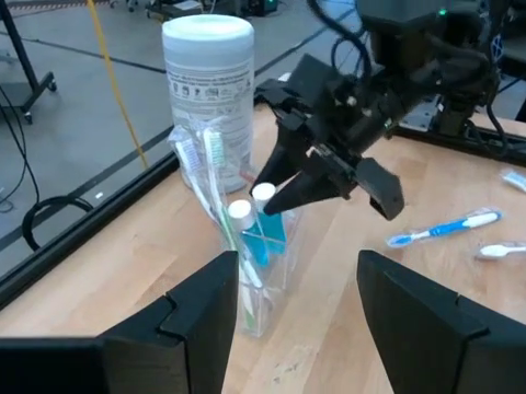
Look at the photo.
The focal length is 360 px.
Your fingertips get to the white canister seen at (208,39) if you move the hand 6.9cm left, 8.8cm up and 31.3cm forward.
